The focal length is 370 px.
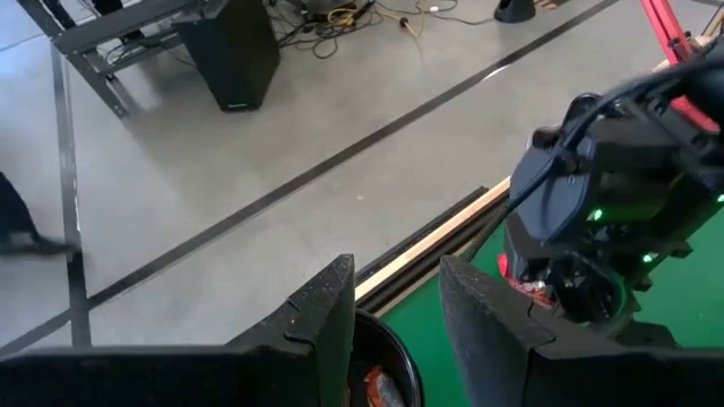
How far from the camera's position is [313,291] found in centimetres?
7.9

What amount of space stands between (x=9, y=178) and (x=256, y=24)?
1.763 m

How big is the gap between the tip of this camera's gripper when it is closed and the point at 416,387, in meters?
0.203

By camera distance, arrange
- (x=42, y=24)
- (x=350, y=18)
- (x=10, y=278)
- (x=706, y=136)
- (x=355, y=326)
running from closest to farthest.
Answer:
(x=706, y=136) → (x=355, y=326) → (x=10, y=278) → (x=42, y=24) → (x=350, y=18)

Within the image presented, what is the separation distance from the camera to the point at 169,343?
53.26 inches

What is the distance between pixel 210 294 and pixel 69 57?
5.802 ft

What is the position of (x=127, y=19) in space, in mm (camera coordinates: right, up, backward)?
(-1312, 1033, -1996)

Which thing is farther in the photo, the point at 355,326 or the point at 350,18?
the point at 350,18

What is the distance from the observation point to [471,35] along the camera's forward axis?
2337mm

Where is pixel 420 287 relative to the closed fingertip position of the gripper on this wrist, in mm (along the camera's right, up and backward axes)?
(57, -80, -338)

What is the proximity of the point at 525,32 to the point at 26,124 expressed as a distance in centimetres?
344.2

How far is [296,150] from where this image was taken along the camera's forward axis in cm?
191.4

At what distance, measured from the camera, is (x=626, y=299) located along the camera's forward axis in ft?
0.876

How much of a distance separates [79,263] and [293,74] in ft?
5.199

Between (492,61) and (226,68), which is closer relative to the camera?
(226,68)

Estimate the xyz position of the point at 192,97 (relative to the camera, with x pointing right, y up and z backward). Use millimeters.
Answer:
(-1133, 719, -2395)

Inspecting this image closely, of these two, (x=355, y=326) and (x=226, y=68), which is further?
(x=226, y=68)

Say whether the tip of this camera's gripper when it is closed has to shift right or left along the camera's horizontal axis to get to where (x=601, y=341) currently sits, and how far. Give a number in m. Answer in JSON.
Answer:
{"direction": "right", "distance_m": 0.029}

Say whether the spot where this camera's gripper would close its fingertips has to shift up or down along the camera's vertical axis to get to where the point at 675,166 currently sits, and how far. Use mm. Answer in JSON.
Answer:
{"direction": "up", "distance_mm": 41}

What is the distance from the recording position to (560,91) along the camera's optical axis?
186.5cm

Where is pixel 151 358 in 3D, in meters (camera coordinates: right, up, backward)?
(-0.021, -0.015, -0.035)

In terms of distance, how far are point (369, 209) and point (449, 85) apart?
3.123 feet

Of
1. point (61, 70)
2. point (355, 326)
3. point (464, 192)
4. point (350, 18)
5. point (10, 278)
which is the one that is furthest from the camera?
point (61, 70)

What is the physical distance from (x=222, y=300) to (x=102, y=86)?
5.799 feet

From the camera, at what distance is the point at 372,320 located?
1.015ft

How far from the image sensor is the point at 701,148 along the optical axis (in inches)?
7.57

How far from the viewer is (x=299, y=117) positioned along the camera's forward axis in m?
2.096
